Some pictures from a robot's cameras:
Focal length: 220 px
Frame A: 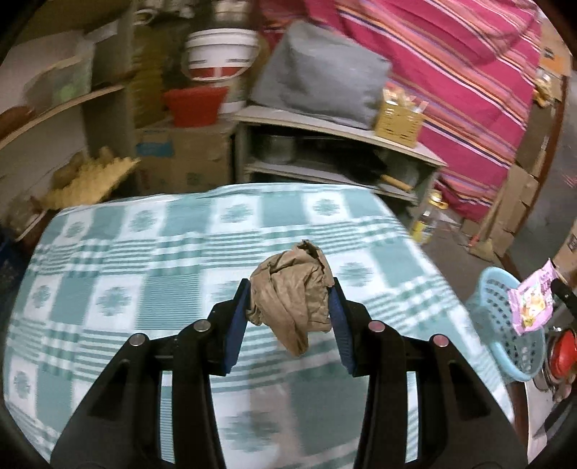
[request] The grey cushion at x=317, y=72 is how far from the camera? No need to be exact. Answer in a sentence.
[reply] I'd estimate 61 centimetres.
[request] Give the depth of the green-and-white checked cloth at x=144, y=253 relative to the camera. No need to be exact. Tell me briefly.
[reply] 26 centimetres, roughly.
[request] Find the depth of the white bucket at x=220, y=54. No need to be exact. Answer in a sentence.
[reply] It's about 61 centimetres away.
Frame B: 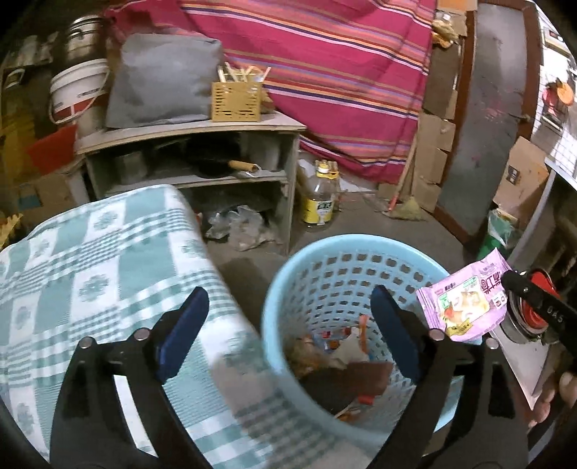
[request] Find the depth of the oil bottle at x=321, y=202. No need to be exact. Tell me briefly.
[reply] 104 centimetres, roughly.
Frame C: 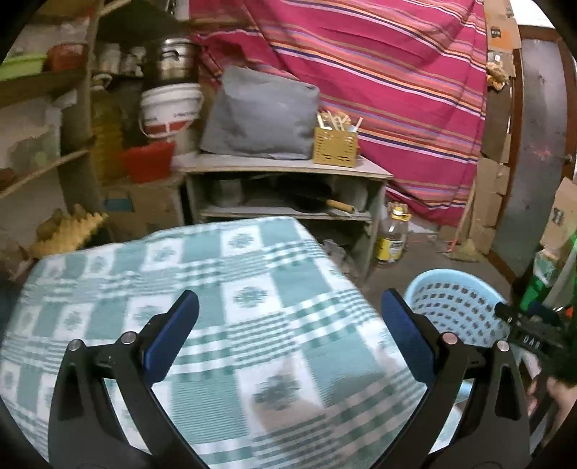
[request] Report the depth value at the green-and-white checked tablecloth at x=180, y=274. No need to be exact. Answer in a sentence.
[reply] Its depth is about 34 centimetres.
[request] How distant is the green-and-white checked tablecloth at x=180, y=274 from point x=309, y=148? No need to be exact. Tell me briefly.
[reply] Looks like 64 centimetres.
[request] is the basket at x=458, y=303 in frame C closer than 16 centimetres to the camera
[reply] No.
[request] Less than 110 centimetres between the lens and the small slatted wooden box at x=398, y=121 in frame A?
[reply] Yes.
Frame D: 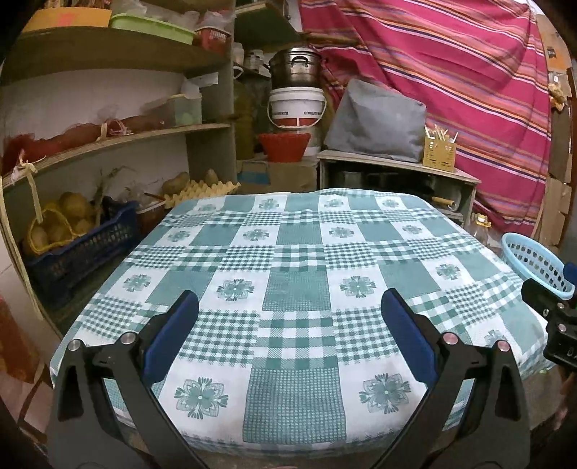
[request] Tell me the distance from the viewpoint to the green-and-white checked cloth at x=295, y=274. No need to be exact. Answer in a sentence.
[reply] It's about 30 centimetres away.
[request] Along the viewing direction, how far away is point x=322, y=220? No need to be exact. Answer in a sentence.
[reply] The depth is 46 centimetres.
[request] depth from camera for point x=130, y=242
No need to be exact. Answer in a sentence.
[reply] The camera is 47 centimetres from point x=130, y=242.
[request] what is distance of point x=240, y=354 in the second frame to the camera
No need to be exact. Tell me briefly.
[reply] About 16 centimetres from the camera.
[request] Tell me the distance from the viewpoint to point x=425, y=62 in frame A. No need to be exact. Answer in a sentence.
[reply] Its depth is about 67 centimetres.
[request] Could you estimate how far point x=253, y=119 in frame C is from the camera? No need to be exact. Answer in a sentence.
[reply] I'd say 74 centimetres.
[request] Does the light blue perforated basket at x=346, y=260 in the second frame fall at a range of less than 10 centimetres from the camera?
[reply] No.
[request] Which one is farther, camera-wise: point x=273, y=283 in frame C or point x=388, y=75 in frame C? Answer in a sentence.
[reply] Point x=388, y=75 in frame C is further.
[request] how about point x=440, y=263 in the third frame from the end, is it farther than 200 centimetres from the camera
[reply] No.
